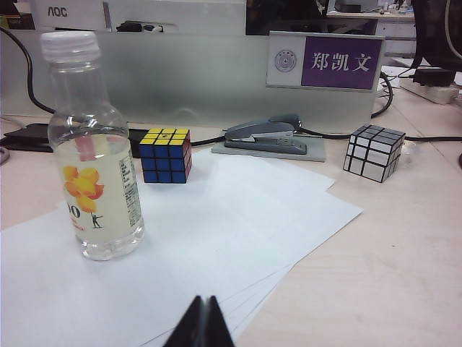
Which lies at the greater depth: the bottle located at 93,155 or the coloured cube located at 165,154? The coloured cube.
Estimate the distance from the camera to the grey stapler located at 266,136. Use millimeters. 526 millimeters.
Check the length of the bottle located at 93,155. Use millimeters. 201 millimeters.
Checking: how far is the coloured cube located at 165,154 from the bottle located at 93,155? Use millimeters. 160 millimeters.
